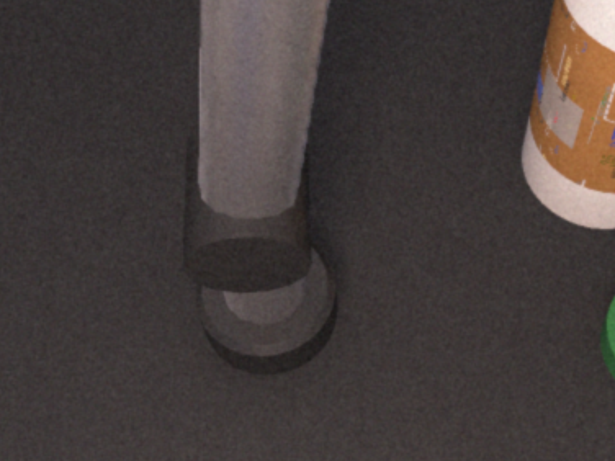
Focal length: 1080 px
The spot at (568, 182) is at a depth of 56cm.
Between the spot at (516, 82) and the spot at (532, 378), the one that comes first in depth is the spot at (532, 378).
Out of the spot at (486, 31) and the spot at (254, 280), closest to the camera is the spot at (254, 280).
The photo places the spot at (293, 280) at a depth of 47cm.
